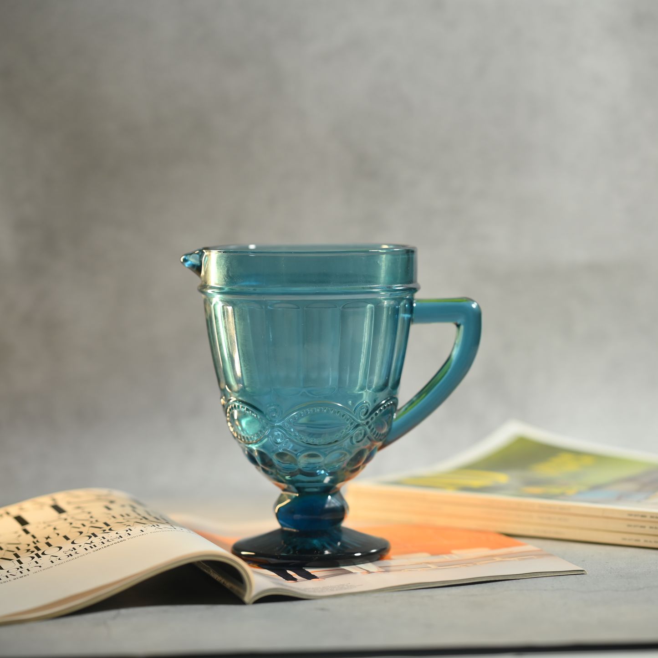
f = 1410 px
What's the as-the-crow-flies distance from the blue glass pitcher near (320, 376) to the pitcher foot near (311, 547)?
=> Straight line: 110 mm.
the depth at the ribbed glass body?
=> The camera is 851 mm from the ribbed glass body.
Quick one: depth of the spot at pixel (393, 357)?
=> 880 mm from the camera.
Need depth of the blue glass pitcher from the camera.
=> Looks like 851 mm.
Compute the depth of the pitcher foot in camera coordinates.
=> Close to 875 mm.
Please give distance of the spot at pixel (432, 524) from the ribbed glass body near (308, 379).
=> 205 mm
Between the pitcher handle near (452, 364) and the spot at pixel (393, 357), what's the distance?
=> ~53 mm
